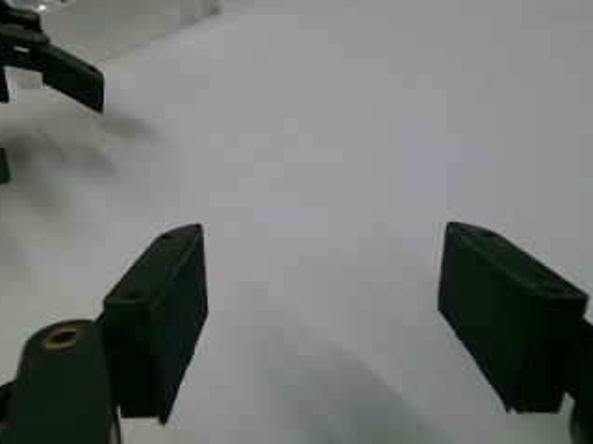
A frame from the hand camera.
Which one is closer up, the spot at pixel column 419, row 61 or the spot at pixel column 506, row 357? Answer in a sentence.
The spot at pixel column 506, row 357 is in front.

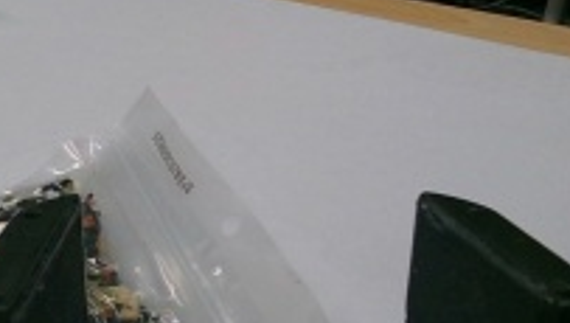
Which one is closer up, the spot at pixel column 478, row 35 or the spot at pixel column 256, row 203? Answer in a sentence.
The spot at pixel column 256, row 203 is in front.

